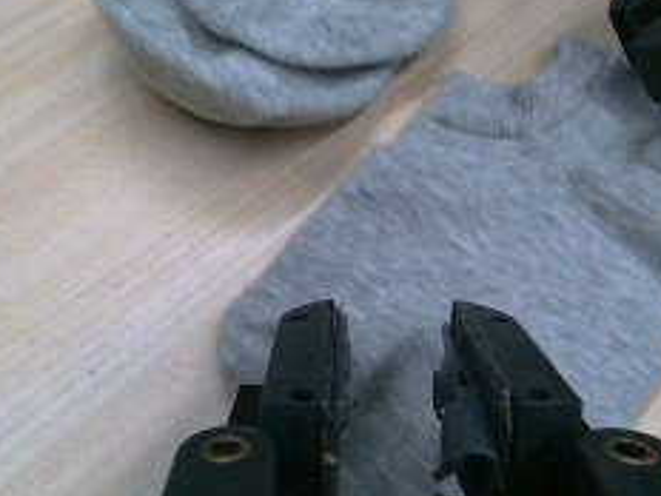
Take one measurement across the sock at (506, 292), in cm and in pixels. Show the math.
True size ≈ 7.8 cm
Opposite edges: (367, 153), (633, 419)
Size in pixels = sqrt((633 - 367)^2 + (419 - 153)^2) = 376 px
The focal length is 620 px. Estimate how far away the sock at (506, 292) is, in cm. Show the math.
Distance from the camera = focal length * true size / size in pixels = 620 * 7.8 / 376 = 12.9 cm
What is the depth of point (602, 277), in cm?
13.7
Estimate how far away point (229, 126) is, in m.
0.15
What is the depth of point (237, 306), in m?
0.12
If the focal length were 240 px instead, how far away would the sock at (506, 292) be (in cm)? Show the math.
Distance from the camera = focal length * true size / size in pixels = 240 * 7.8 / 376 = 5.0 cm
